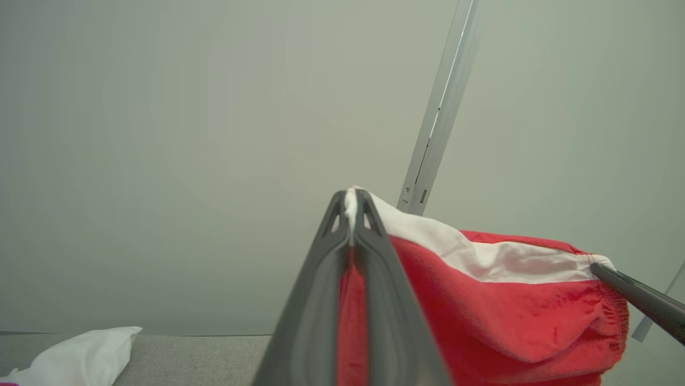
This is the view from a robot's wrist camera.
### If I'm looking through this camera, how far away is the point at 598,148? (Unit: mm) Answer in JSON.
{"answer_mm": 672}

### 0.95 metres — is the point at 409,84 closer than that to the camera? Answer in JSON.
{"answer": true}

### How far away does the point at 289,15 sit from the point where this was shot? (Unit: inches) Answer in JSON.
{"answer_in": 17.2}

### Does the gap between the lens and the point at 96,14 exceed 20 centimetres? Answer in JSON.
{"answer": true}

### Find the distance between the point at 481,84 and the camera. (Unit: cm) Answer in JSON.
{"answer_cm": 55.9}

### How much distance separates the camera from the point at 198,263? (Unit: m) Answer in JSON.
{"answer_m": 0.532}

